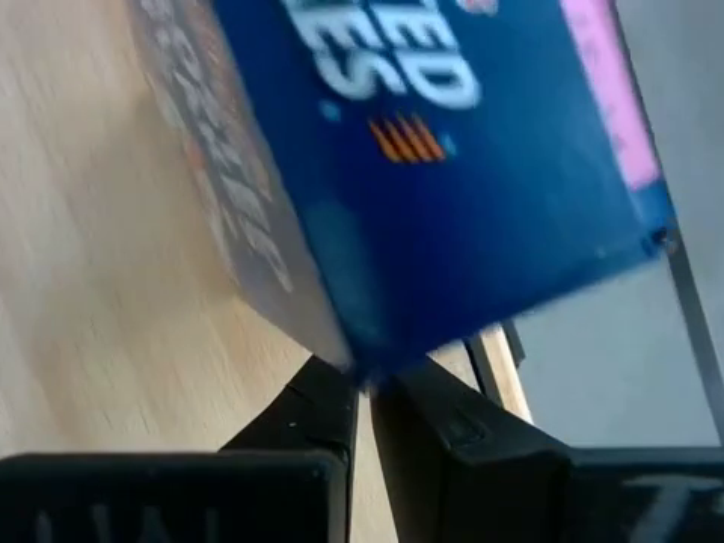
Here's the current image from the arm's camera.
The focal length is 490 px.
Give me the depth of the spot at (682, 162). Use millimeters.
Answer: approx. 1430 millimeters
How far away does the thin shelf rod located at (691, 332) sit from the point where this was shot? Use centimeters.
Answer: approx. 146.8 centimeters
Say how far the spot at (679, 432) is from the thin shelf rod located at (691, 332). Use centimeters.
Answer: approx. 28.5 centimeters
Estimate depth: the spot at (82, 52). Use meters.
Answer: approx. 0.144 meters
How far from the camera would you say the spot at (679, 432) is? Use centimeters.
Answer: approx. 145.9 centimeters
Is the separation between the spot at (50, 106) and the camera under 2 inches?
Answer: no
